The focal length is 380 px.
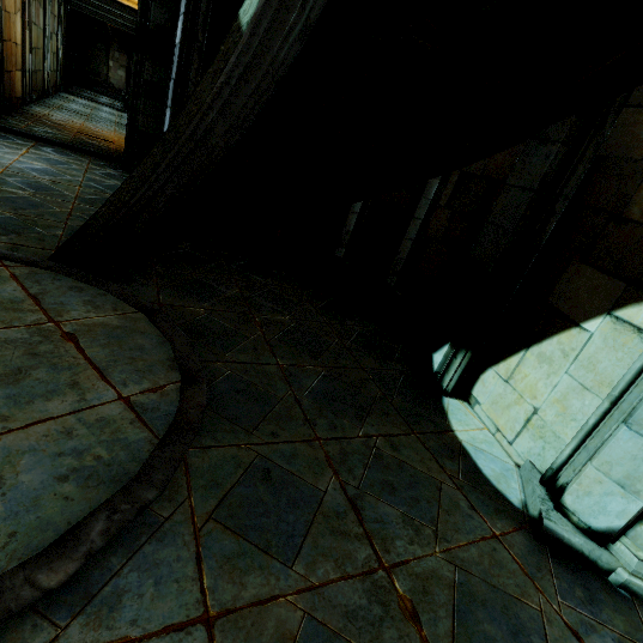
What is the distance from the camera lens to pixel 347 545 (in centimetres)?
205

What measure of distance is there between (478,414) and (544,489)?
104 cm

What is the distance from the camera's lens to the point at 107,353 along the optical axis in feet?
9.27

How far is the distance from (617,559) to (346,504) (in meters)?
1.84

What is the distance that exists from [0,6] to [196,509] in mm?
12262

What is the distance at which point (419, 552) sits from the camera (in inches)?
84.8

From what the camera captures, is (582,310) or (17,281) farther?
(17,281)

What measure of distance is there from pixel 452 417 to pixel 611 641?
1.85 meters

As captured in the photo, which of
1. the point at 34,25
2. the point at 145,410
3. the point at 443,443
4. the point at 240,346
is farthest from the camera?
the point at 34,25

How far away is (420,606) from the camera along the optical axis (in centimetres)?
187

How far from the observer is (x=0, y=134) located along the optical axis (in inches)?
296

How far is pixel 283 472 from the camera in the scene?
7.75 feet

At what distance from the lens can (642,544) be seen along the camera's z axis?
2370mm

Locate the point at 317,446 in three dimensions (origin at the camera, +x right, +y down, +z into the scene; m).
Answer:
(-0.03, 0.89, 2.68)

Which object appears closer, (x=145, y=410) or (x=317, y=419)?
(x=145, y=410)

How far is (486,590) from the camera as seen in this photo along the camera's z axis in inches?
81.5

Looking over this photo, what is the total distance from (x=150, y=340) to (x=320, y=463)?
5.65 feet

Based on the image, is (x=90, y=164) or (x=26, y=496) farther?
(x=90, y=164)

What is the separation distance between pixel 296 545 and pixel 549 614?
58.5 inches

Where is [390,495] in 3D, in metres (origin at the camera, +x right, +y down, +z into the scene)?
(0.46, 1.16, 2.48)

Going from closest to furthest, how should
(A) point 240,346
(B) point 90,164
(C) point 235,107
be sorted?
(C) point 235,107 → (A) point 240,346 → (B) point 90,164

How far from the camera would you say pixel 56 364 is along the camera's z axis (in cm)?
256

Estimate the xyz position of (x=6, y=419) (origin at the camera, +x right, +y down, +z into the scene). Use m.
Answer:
(-1.71, 0.54, 2.07)
